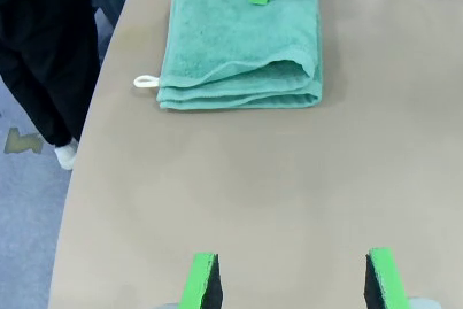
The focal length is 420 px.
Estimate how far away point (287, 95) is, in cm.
42.9
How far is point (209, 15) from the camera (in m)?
0.46
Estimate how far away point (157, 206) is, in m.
0.39
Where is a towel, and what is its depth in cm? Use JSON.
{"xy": [239, 54], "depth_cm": 43.2}
